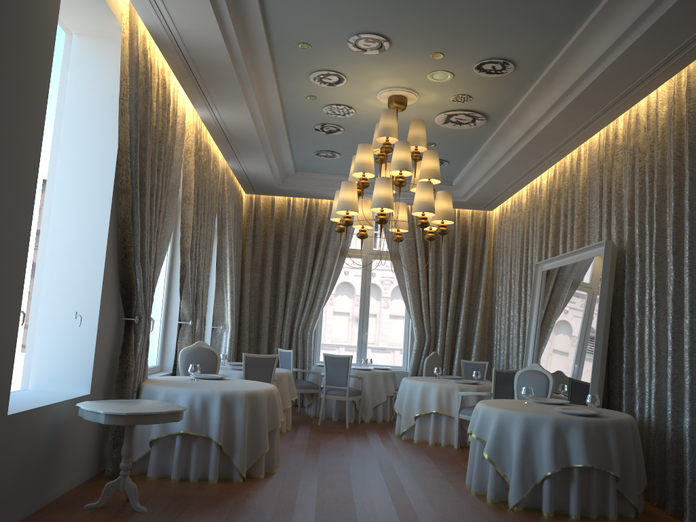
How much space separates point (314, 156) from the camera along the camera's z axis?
1004cm

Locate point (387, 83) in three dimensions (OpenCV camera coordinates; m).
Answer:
(0.45, -2.04, 6.96)

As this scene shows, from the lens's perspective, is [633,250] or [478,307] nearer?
[633,250]

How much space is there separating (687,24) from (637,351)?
319cm

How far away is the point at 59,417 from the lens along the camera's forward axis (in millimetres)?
4696

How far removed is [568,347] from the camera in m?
7.32

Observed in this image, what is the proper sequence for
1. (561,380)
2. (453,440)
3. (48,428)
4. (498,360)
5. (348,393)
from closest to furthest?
1. (48,428)
2. (561,380)
3. (453,440)
4. (348,393)
5. (498,360)

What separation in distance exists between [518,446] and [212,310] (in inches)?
259

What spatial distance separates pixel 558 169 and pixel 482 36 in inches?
149

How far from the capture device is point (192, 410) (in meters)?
5.55

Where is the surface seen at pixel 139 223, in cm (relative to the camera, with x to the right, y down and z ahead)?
(-197, -35, 569)

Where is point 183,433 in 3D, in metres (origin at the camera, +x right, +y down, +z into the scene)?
(-1.51, 1.59, 5.54)

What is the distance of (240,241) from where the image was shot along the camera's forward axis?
457 inches

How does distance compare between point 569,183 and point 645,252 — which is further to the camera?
point 569,183

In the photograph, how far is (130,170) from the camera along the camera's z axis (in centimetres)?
551

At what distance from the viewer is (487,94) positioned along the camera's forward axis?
7.08m

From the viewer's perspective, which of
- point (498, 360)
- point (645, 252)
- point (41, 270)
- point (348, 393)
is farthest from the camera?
point (498, 360)

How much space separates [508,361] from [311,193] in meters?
4.80

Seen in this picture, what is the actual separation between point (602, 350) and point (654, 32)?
3.19m

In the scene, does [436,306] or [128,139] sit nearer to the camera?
[128,139]

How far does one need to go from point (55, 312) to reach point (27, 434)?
1.42 m

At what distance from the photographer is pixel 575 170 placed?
328 inches

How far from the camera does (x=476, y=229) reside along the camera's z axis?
12241 millimetres
